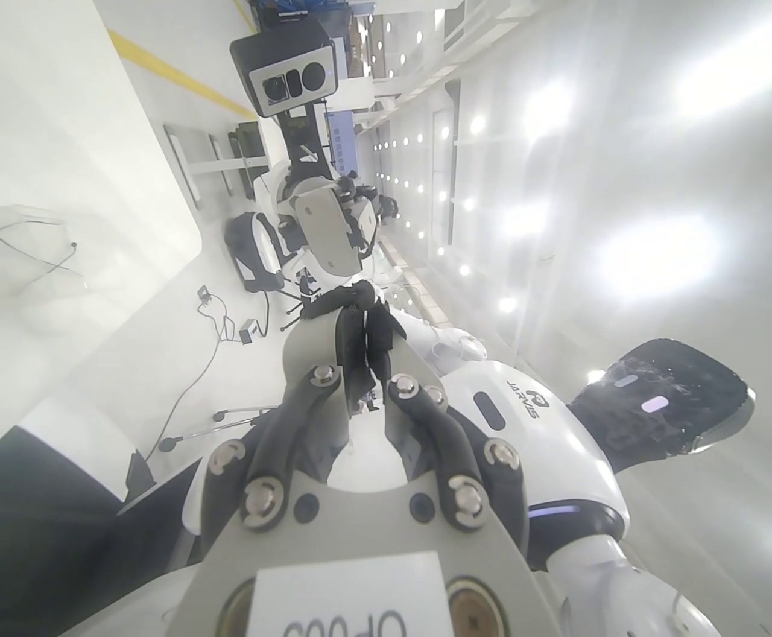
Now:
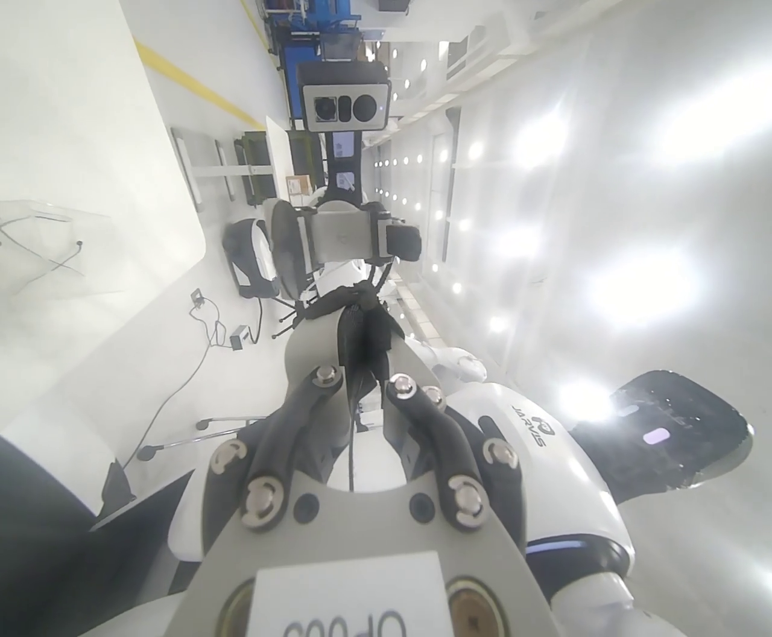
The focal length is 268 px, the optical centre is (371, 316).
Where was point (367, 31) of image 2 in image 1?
[357, 5]
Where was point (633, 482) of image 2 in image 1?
[631, 450]
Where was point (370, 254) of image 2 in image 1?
moved
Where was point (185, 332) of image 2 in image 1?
[195, 328]
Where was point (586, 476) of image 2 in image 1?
[581, 446]
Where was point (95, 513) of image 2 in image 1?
[121, 499]
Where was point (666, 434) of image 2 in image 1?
[664, 402]
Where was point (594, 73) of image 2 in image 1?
[601, 31]
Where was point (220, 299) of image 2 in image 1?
[226, 294]
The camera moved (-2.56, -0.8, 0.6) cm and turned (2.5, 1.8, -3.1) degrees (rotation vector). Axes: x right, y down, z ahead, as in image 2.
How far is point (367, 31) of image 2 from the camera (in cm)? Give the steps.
In image 1: (357, 5)
Lens distortion: small
Without the rotation = (357, 5) rotated by (-2.5, -1.8, 3.1) degrees = (365, 30)
Disparity in x = 365 - 367 = -2 px, too small to triangulate
Estimated depth ≈ 467.3 cm
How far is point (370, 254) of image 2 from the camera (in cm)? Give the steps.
In image 1: it moved, so can't triangulate
Estimated depth ≈ 21.6 cm
